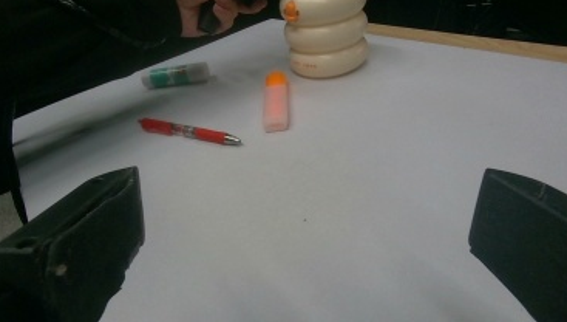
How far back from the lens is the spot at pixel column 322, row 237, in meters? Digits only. 0.224
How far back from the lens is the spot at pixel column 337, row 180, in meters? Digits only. 0.267
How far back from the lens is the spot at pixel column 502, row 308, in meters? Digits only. 0.171
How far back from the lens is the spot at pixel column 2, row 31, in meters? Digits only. 0.285
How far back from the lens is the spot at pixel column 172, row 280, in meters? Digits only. 0.214
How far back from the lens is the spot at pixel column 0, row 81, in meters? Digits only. 0.298
